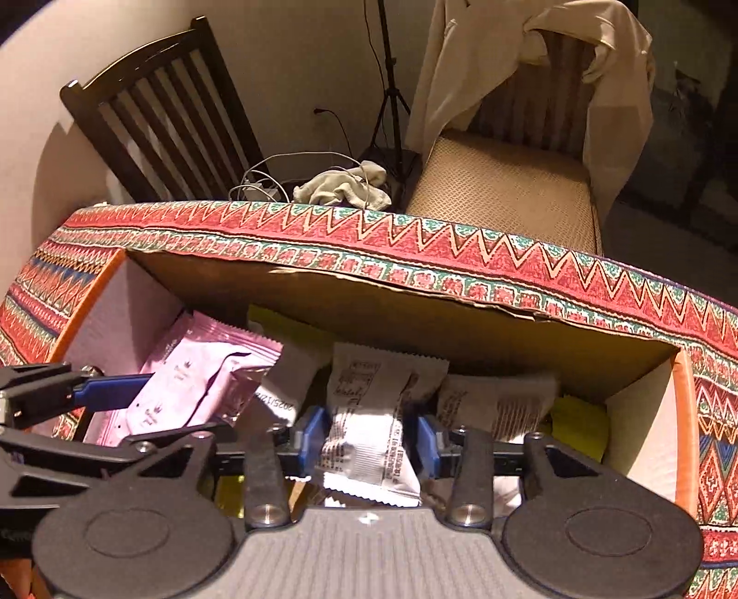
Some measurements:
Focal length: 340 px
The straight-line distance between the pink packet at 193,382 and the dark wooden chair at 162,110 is 0.70m.
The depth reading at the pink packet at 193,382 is 0.15m.
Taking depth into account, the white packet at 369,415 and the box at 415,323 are 0.05m apart.
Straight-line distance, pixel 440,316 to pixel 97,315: 0.21m.
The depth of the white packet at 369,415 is 0.15m.
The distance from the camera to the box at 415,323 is 0.15m.
